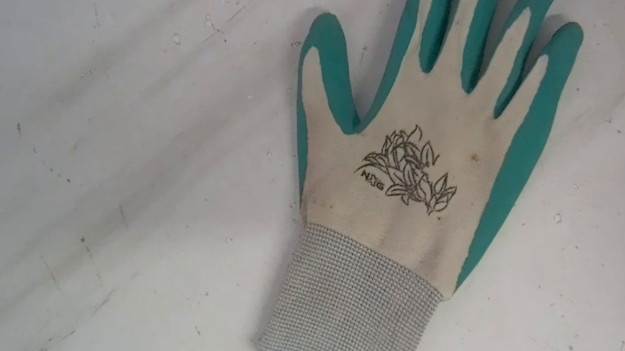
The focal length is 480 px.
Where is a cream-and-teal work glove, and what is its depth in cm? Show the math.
Pixel: (414, 161)
Endpoints: (297, 105), (507, 213)
Size in the image = sqrt((507 - 297)**2 + (213 - 105)**2) = 236 px
True size ~ 11.3 cm
Depth = focal length * true size / size in the image = 480 * 11.3 / 236 = 23.0 cm
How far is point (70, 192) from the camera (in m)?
0.254
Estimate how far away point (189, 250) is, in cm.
24.8
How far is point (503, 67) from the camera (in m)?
0.223
